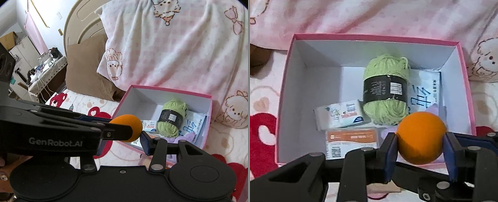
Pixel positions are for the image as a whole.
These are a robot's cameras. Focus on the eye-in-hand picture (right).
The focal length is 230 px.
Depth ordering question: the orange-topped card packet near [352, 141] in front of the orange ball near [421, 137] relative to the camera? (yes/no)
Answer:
no
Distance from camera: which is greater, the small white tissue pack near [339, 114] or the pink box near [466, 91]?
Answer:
That would be the small white tissue pack.
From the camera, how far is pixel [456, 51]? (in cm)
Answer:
About 38.4 cm.
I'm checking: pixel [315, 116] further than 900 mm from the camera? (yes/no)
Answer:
no
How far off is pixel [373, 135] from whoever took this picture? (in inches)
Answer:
Somewhere near 15.2 in.
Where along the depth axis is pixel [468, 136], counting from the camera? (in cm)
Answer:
Approximately 16.6 cm.
